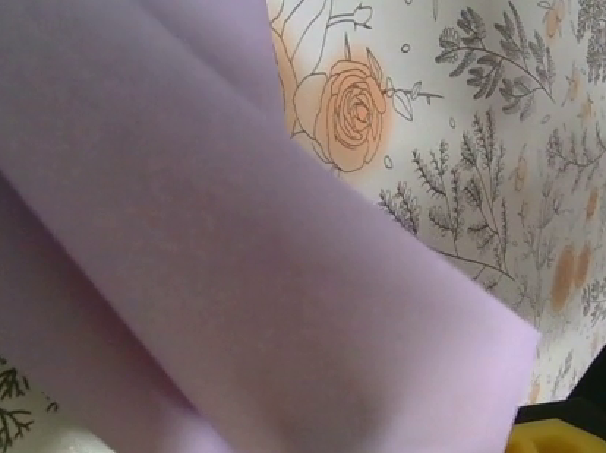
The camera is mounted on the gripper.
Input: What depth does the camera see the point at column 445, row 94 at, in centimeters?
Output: 17 cm.
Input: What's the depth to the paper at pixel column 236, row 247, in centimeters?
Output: 9 cm.
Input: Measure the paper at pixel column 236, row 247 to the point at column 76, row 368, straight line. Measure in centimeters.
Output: 3 cm.
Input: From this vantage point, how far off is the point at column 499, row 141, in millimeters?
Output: 210 mm.
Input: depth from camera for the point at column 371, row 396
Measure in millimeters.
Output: 95 mm.
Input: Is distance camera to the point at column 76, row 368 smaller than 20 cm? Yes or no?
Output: Yes.
